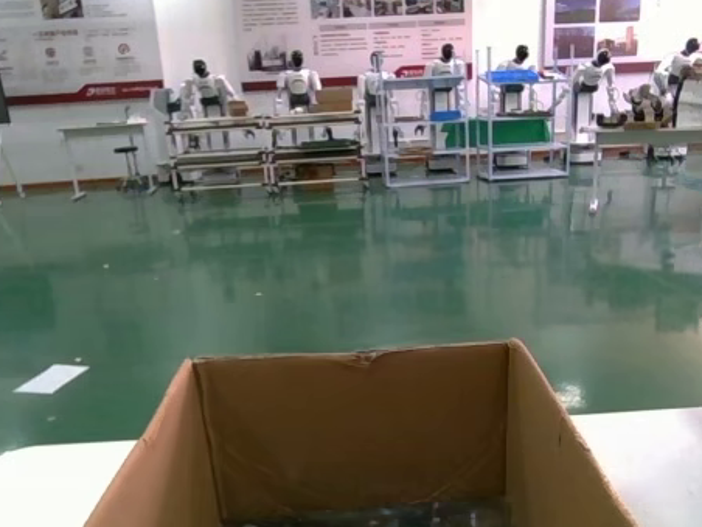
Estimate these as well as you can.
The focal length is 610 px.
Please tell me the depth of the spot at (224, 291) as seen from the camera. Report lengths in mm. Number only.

3683

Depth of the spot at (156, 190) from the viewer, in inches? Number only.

272.8

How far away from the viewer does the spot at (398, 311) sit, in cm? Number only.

317.3

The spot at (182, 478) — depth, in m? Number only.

0.405

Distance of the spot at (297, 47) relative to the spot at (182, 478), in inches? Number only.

254.4

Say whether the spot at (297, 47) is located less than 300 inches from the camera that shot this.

Yes.

